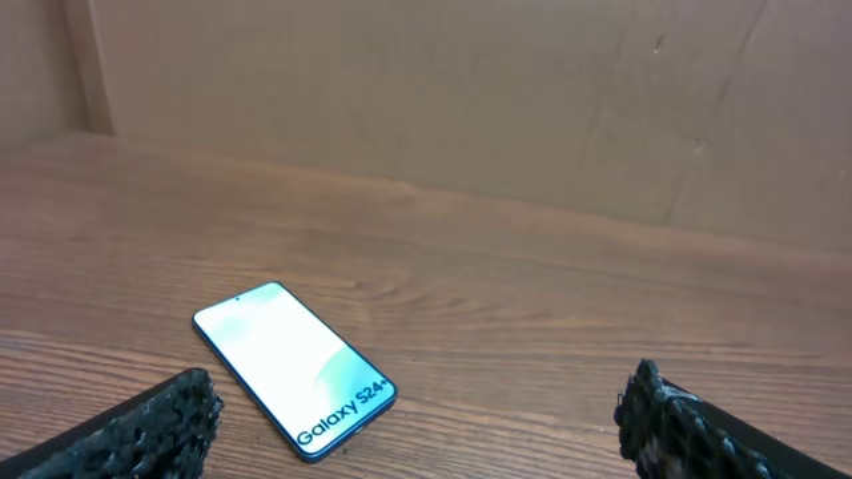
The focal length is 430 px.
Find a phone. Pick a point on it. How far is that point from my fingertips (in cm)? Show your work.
Where the fingertips would meet: at (422, 393), depth ~ 9.5 cm
Phone: at (314, 385), depth ~ 28.7 cm
Forward = object depth - fingertip depth = 28.7 - 9.5 = 19.2 cm
Right of the fingertips ~ -7.4 cm
Down from the fingertips ~ 6.3 cm
Distance = sqrt(forward**2 + right**2 + down**2) = sqrt(19.2**2 + (-7.4)**2 + 6.3**2) = 21.5 cm
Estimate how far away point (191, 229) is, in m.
0.445
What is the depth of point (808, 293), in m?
0.502
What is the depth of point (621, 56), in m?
0.525
